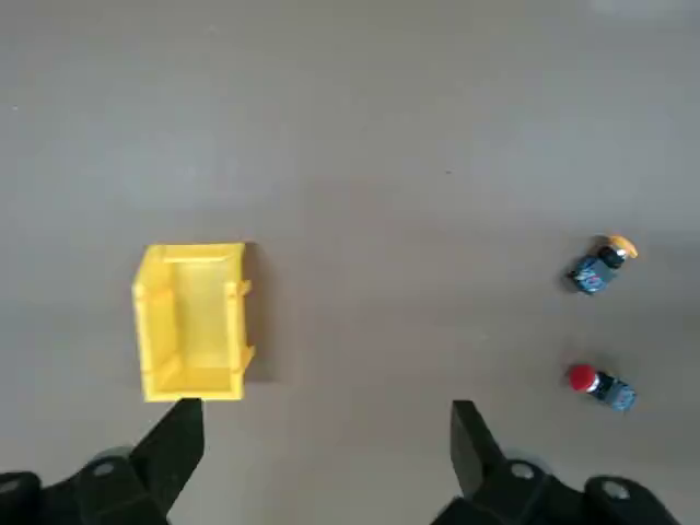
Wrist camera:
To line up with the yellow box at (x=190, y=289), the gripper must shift left.
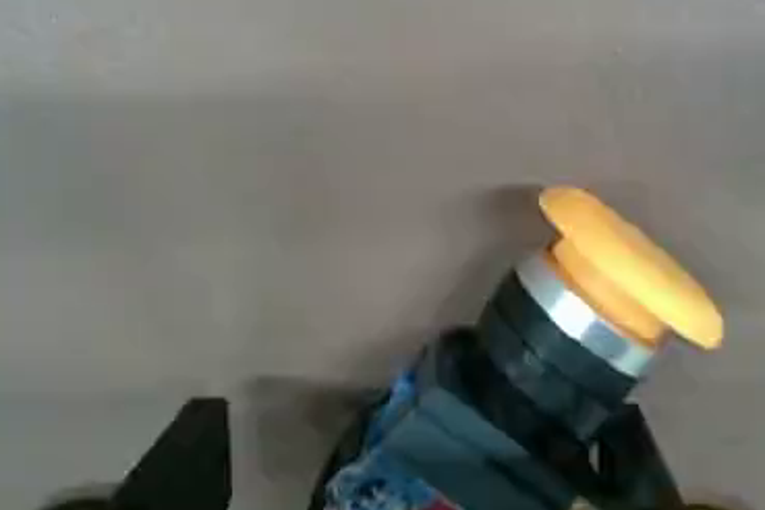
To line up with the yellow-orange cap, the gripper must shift right.
